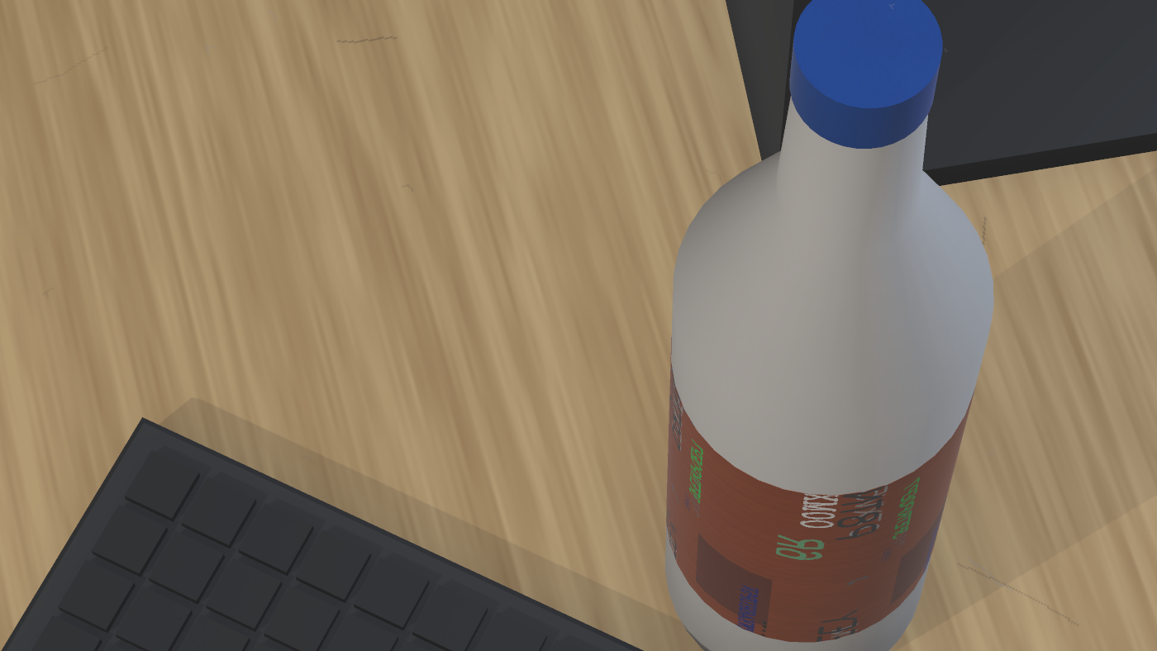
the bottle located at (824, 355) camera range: 66.9 centimeters
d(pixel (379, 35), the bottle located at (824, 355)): 32.0 centimeters
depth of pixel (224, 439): 89.0 centimeters
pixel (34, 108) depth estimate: 93.9 centimeters
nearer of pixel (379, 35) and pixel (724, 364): Pixel (724, 364)
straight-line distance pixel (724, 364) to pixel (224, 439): 24.9 centimeters
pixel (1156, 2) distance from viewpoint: 93.4 centimeters
